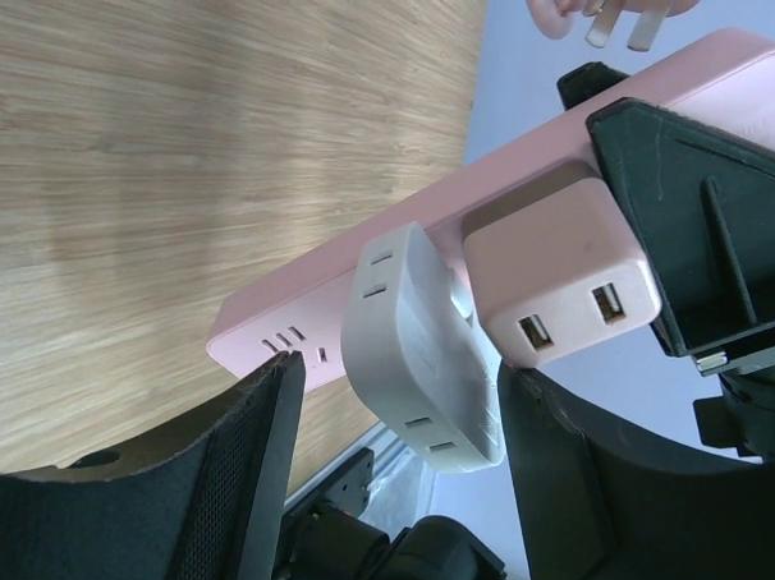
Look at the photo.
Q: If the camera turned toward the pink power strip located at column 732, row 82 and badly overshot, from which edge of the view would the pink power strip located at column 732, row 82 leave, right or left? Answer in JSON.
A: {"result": "left"}
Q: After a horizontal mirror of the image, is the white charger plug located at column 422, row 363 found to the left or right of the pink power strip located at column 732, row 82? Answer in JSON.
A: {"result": "right"}
